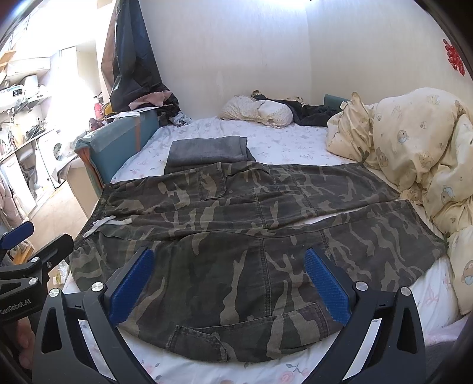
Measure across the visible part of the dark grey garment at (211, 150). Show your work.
Physical size ≈ 28.7 cm
Edge pixels: (167, 157), (246, 146)
Size in the image = √((246 − 167)² + (157 − 146)²) = 80 px
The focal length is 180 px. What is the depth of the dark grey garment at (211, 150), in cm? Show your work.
Depth = focal length × physical size ÷ size in the image = 180 × 28.7 ÷ 80 = 64.6 cm
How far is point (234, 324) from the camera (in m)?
0.216
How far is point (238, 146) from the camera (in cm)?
65.2
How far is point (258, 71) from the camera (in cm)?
139.4
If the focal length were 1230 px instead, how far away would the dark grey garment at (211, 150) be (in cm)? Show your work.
Depth = focal length × physical size ÷ size in the image = 1230 × 28.7 ÷ 80 = 441.3 cm
